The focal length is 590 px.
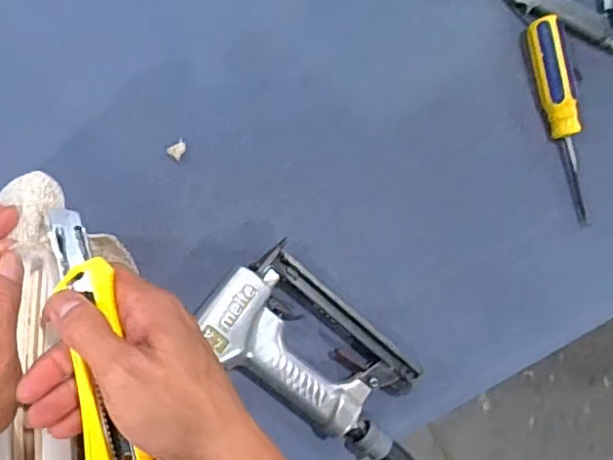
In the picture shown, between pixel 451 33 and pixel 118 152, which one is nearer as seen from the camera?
pixel 118 152

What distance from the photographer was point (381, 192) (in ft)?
1.918

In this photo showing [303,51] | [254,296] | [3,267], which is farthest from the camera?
[303,51]

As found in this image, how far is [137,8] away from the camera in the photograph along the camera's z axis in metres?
0.541

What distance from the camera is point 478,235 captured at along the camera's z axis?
1.972 ft

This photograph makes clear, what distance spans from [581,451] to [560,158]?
3.503 ft

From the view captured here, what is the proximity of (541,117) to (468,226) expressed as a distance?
13.0 centimetres

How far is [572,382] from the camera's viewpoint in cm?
144.2

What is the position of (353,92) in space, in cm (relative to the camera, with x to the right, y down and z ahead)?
(4.1, -13.1, 60.2)

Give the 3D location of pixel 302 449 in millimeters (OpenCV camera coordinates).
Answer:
(-5, 206, 540)

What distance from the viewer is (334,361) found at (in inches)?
21.29

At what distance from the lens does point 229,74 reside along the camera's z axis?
1.848 ft

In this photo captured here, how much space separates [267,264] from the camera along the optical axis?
20.27 inches

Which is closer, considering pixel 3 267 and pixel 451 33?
pixel 3 267

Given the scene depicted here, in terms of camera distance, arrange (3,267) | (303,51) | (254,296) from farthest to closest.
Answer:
(303,51)
(254,296)
(3,267)

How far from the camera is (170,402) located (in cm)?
25.8

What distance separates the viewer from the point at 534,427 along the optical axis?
1.416 metres

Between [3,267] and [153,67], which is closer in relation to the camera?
[3,267]

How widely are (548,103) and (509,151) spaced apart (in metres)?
0.061

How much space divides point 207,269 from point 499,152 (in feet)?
1.000

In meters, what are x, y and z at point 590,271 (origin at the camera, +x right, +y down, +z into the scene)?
(0.275, 0.044, 0.630)

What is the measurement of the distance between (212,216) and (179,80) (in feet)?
0.422

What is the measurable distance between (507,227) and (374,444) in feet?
0.805
